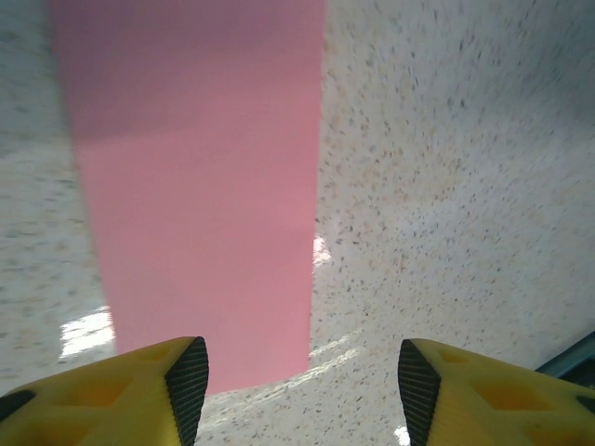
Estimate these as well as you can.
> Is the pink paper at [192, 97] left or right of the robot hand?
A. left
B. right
A
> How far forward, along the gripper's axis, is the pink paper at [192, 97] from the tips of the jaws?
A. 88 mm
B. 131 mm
A
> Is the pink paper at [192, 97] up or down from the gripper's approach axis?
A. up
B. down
A
